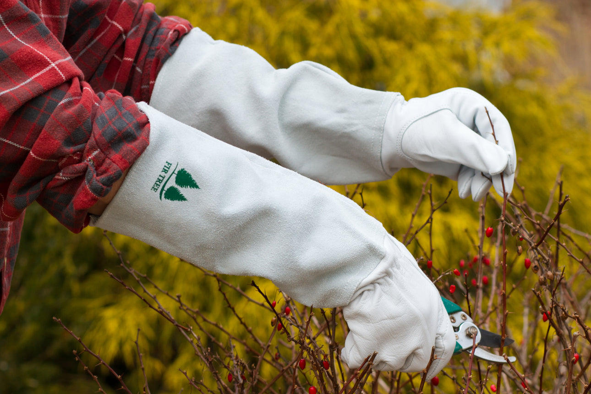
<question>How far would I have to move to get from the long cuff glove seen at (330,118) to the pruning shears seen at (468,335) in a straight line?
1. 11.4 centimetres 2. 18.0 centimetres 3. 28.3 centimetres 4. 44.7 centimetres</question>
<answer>3</answer>
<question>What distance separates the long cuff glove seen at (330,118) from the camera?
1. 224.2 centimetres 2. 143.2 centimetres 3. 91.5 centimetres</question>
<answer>3</answer>
